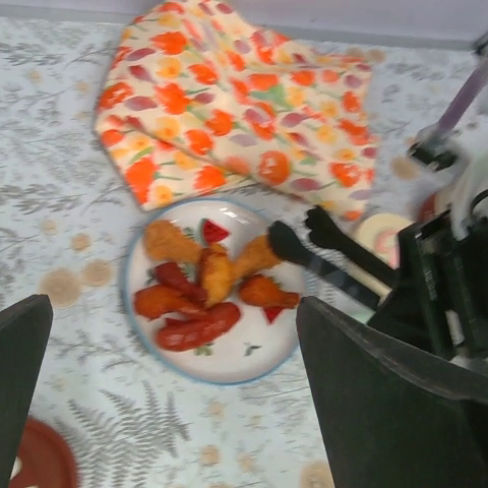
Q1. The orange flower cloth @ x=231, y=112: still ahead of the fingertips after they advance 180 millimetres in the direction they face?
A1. Yep

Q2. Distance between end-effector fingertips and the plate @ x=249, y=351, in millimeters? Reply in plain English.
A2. roughly 330 millimetres

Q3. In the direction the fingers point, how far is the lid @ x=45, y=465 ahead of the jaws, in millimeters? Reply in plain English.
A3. Around 15 millimetres forward.

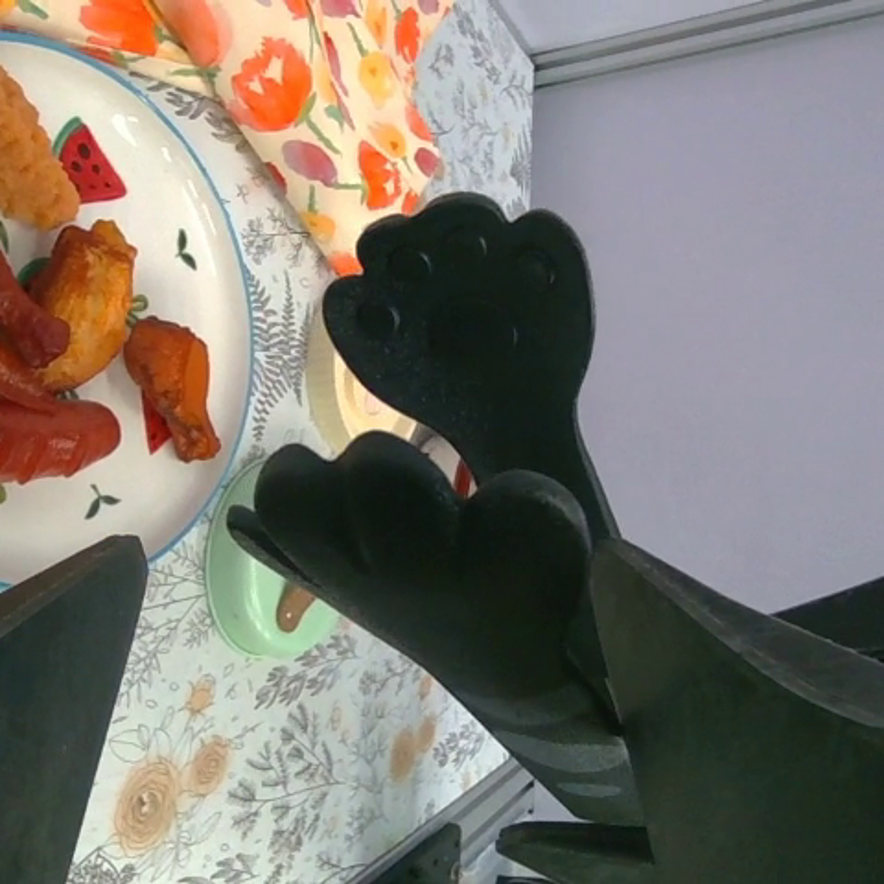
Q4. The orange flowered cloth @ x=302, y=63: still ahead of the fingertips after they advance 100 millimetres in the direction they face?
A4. Yep

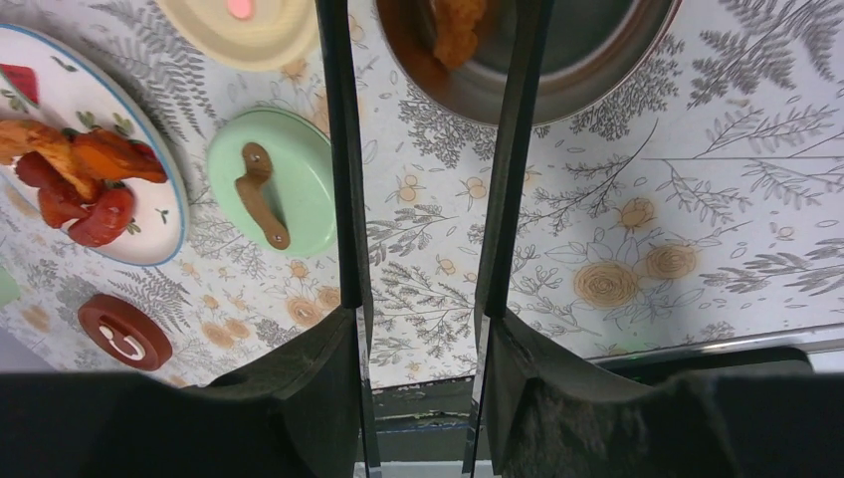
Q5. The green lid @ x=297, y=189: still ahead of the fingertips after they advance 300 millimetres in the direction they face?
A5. Nope

